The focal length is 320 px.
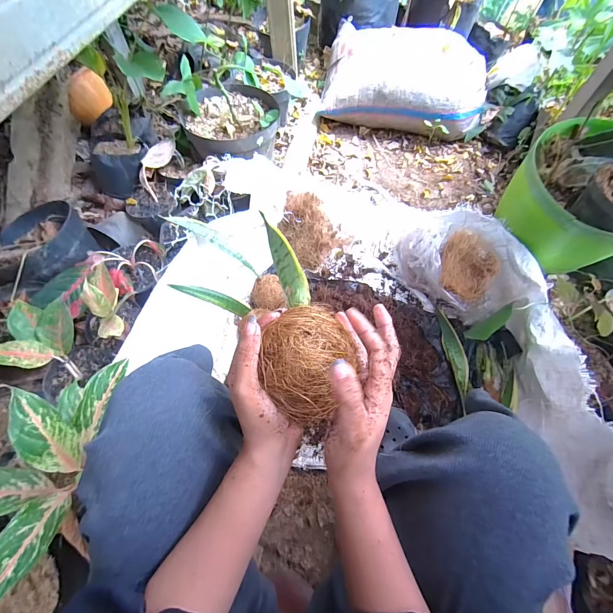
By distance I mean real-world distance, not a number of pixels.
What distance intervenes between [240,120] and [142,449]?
98.3 centimetres

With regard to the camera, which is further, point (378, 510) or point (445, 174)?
point (445, 174)

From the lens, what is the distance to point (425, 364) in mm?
817

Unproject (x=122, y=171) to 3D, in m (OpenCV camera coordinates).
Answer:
(-0.504, -0.368, 0.863)

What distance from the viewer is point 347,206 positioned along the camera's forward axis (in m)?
1.023

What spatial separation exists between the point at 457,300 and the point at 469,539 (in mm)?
631

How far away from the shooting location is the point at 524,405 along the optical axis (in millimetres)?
765

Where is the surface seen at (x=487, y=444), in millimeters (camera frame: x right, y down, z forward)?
(163, 125, 285)

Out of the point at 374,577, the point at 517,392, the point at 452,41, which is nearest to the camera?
the point at 374,577

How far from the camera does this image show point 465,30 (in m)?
1.251

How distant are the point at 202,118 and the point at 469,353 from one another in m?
1.017

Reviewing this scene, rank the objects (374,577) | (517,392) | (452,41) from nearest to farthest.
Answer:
(374,577)
(517,392)
(452,41)

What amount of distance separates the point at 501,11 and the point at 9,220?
2.619m

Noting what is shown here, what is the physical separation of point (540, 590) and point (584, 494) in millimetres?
535

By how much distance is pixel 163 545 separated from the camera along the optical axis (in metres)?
0.282

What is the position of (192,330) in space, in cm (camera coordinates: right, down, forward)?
(-25.7, 5.5, 70.9)

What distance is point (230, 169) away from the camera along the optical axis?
81.5cm

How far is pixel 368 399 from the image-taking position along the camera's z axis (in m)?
0.267

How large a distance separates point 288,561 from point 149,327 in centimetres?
55.2

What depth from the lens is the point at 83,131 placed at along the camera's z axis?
93.1cm

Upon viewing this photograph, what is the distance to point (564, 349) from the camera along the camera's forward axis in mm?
663

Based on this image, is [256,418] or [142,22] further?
[142,22]

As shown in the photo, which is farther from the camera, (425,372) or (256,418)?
(425,372)
